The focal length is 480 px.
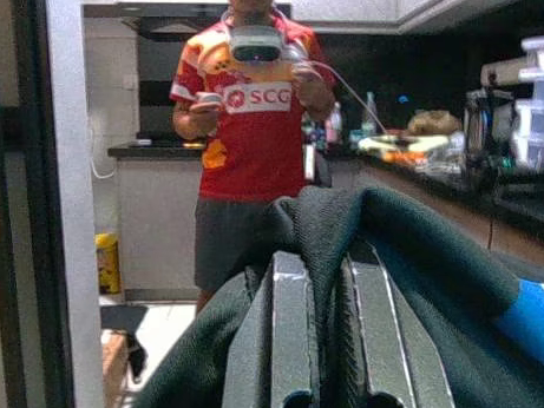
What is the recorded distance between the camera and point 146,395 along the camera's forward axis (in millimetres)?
93

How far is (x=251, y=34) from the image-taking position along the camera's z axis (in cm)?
123.3

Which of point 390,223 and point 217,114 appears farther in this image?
point 217,114

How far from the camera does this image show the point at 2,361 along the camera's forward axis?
0.849m

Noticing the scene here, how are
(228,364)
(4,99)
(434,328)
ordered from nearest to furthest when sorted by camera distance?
(228,364) < (434,328) < (4,99)

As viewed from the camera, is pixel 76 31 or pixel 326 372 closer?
pixel 326 372

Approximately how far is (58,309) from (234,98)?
2.243ft

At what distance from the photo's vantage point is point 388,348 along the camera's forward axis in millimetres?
74

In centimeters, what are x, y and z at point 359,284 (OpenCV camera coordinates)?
(1.5, 1.4, 8.6)

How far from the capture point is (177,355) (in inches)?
3.68

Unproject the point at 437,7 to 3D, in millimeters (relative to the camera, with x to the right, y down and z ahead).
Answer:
(561, -667, 1628)

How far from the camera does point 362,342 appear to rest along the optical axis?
0.243ft

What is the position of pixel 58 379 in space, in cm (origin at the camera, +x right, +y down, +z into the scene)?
(-44.4, 36.4, 100.6)

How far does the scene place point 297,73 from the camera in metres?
1.241

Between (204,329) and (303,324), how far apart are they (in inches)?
1.03

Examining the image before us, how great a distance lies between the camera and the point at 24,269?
0.928 metres

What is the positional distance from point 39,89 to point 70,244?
0.329 m

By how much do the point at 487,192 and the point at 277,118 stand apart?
1.843ft

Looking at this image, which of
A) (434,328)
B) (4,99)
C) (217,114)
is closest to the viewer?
(434,328)

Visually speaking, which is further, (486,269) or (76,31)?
(76,31)

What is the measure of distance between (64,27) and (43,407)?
787 mm

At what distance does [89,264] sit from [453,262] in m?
1.143

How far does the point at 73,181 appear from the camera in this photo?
1030 mm
